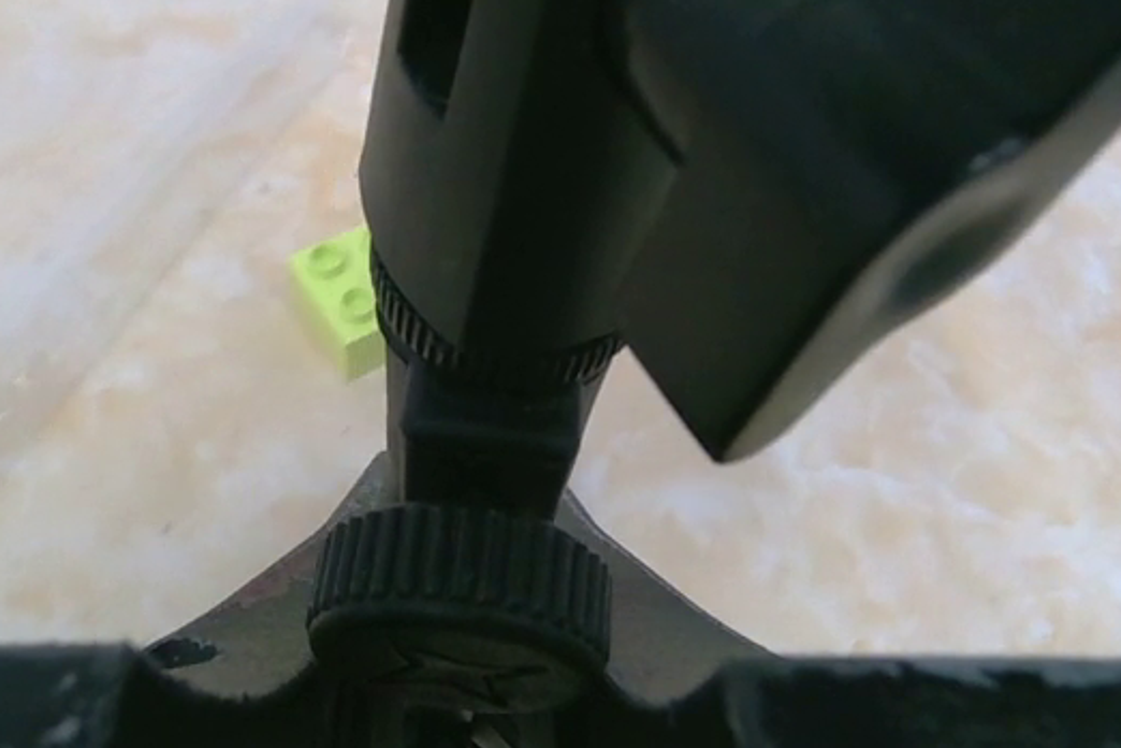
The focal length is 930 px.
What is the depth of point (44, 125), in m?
0.281
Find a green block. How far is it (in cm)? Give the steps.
Pixel: (329, 269)
Opposite edges: (326, 241), (371, 371)
Size in the image = sqrt((371 - 326)**2 + (371 - 241)**2) = 138 px
Physical size ~ 3.6 cm
Depth = focal length * physical size / size in the image = 930 * 3.6 / 138 = 24.3 cm
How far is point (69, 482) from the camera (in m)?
0.222
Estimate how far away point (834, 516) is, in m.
0.243
